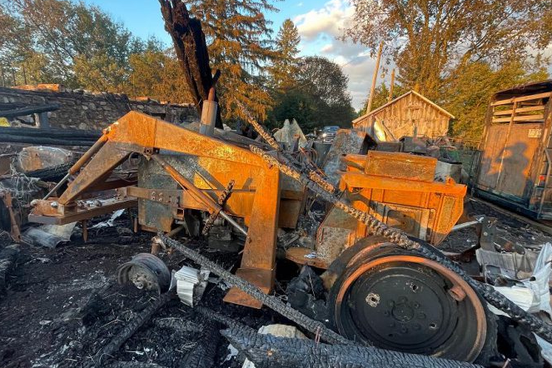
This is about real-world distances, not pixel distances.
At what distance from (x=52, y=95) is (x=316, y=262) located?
9.75 m

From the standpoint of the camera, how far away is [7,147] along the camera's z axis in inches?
287

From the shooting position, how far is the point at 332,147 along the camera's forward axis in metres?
7.68

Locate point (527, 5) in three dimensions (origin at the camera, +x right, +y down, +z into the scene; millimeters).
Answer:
(16133, -11473, 17825)

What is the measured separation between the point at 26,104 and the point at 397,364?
10170mm

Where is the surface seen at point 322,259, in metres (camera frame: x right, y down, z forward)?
(0.45, 0.73, 2.72)

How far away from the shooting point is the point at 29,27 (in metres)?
20.1

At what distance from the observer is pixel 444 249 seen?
17.5 feet

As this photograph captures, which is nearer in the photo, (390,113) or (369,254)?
(369,254)

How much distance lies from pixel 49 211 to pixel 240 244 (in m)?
2.39

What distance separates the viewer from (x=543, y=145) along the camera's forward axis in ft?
21.8

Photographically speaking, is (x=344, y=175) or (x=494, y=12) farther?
(x=494, y=12)

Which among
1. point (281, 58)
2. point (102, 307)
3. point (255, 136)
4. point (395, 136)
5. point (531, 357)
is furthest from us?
point (281, 58)

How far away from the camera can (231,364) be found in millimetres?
2325

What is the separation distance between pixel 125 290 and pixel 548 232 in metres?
8.81

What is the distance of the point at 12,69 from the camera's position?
20.0 metres

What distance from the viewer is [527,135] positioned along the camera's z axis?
7.18 metres

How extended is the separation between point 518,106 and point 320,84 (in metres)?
31.5

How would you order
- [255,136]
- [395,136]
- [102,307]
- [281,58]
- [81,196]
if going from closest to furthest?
1. [102,307]
2. [81,196]
3. [255,136]
4. [395,136]
5. [281,58]

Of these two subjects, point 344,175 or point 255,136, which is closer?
point 344,175

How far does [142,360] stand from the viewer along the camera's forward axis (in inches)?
92.0

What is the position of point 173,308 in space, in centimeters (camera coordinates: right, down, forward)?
(-108, 131, 294)

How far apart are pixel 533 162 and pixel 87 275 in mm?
9494
